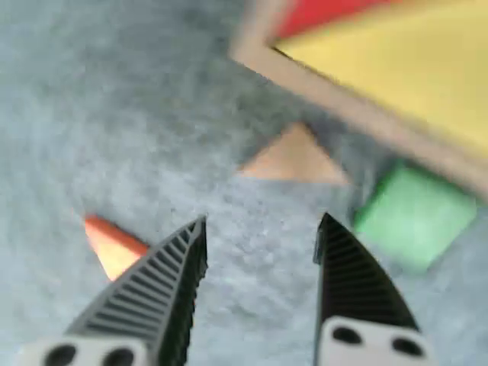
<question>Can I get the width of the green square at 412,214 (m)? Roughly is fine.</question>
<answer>roughly 0.04 meters</answer>
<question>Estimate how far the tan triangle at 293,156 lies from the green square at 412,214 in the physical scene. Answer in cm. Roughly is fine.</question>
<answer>roughly 5 centimeters</answer>
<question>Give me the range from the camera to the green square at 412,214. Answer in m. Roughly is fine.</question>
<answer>roughly 0.14 meters</answer>
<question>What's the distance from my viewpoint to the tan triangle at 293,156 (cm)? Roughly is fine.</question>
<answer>roughly 15 centimeters</answer>
